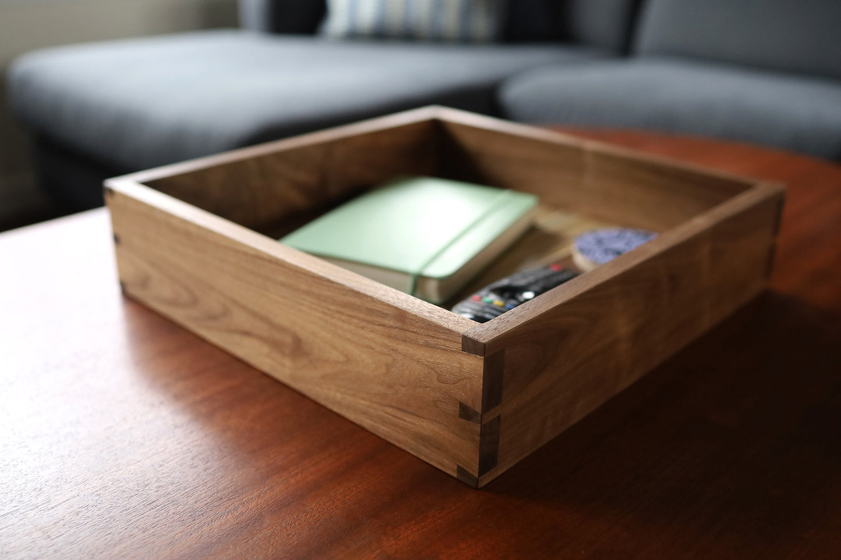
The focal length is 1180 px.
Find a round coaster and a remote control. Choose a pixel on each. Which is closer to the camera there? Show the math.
Round coaster: at (606, 245), depth: about 103.8 cm
Remote control: at (512, 292), depth: about 92.5 cm
Comparison: 92.5 < 103.8
Answer: remote control
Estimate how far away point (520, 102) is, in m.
2.188
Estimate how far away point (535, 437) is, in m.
0.834
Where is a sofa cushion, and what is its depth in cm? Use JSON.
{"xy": [244, 89], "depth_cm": 200.2}
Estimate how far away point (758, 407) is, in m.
0.891
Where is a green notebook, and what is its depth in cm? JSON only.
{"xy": [419, 233], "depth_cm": 102.2}
